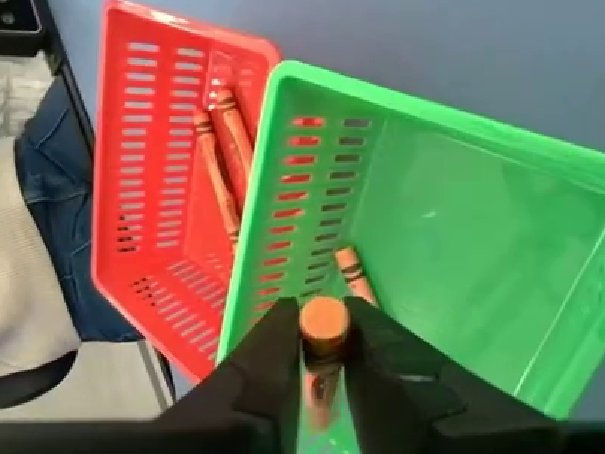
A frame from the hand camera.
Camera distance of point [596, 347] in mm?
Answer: 112
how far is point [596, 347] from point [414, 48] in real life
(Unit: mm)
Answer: 122
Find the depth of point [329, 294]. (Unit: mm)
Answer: 227
